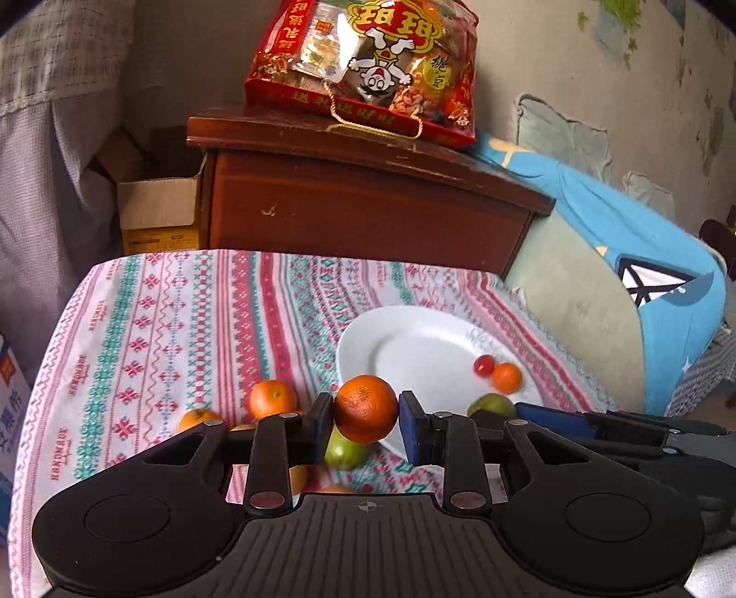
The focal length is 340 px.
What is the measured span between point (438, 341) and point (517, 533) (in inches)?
12.26

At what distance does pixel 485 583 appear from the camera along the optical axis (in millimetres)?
37

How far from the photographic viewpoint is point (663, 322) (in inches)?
11.64

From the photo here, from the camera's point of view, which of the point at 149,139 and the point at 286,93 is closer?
the point at 286,93

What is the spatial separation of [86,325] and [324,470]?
0.802 ft

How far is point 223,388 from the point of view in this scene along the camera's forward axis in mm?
237

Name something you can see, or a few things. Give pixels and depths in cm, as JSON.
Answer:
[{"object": "cloth", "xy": [152, 322], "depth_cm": 26.8}, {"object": "orange", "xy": [366, 408], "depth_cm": 14.6}]

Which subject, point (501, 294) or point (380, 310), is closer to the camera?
point (380, 310)

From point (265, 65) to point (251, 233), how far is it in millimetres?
294

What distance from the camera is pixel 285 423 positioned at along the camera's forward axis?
0.10m

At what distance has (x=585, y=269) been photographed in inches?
15.98

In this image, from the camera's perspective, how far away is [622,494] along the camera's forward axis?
0.05 metres

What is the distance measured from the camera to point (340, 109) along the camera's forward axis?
0.48 meters

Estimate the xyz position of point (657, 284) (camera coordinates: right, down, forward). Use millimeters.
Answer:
(345, -41, 303)

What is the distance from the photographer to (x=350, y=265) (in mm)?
403

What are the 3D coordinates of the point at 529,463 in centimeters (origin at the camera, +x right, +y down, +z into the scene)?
(3.8, 3.4, 6.9)

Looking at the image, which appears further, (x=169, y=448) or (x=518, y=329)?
(x=518, y=329)

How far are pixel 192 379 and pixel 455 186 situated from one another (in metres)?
0.35
